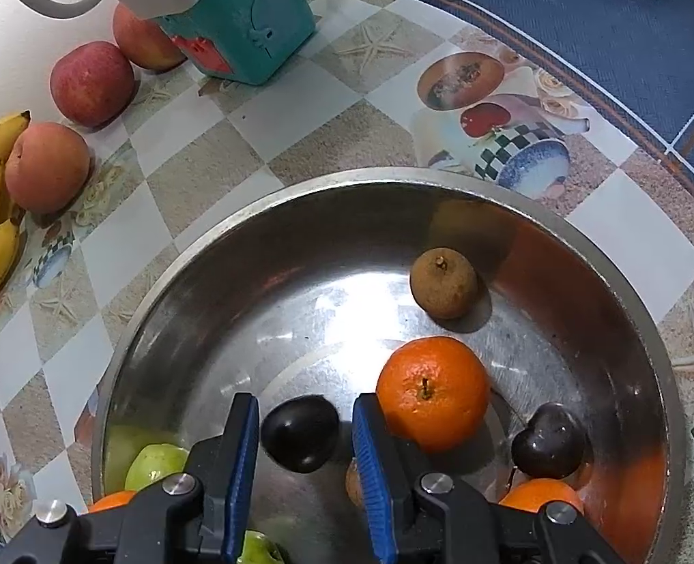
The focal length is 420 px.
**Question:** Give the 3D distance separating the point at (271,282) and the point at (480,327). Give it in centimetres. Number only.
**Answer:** 9.0

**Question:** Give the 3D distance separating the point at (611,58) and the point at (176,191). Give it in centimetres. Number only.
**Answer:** 27.3

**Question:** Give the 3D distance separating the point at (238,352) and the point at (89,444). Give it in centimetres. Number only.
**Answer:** 11.3

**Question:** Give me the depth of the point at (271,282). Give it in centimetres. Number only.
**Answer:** 18.2

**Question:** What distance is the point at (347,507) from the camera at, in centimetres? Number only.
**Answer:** 14.9

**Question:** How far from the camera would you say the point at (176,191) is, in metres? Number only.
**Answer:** 0.230

